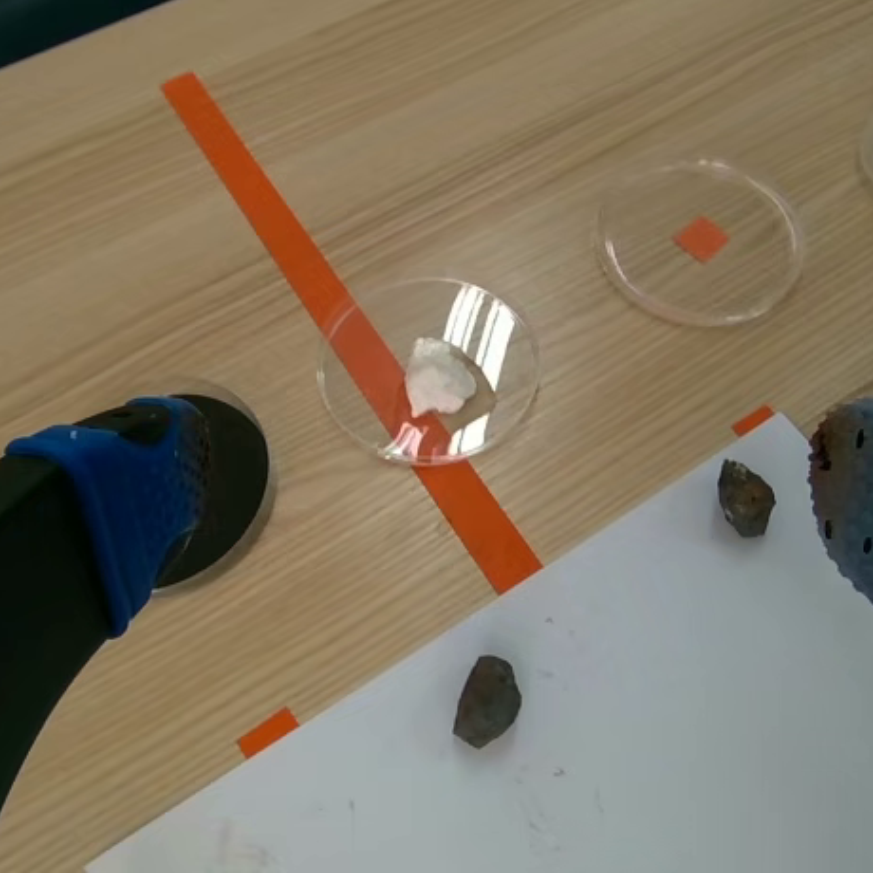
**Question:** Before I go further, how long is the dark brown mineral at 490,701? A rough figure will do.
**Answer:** 1 inch.

